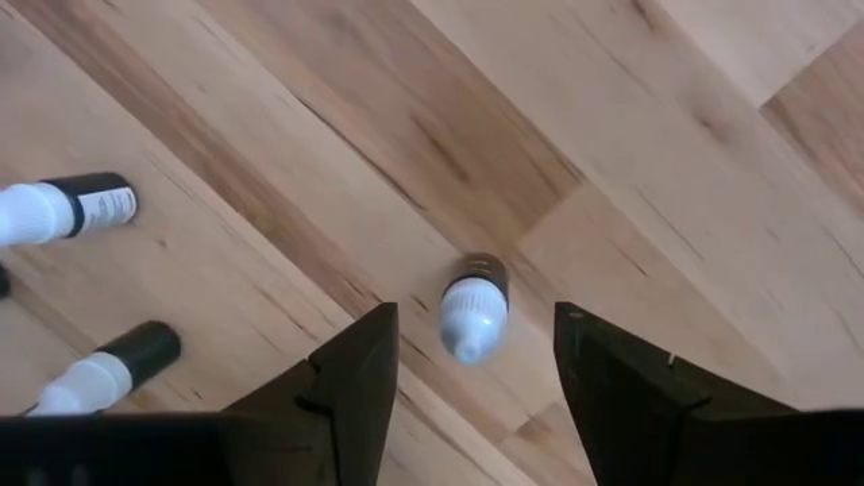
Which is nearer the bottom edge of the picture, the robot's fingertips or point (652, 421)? Point (652, 421) is closer to the bottom edge than the robot's fingertips.
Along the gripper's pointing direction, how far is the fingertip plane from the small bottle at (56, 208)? Around 2.5 cm forward.
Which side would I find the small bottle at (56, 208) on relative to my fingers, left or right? Pretty sure it's left.
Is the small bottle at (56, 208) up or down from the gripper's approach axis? It's up.
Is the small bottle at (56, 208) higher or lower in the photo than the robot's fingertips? In the photo, the small bottle at (56, 208) appears higher than the robot's fingertips.
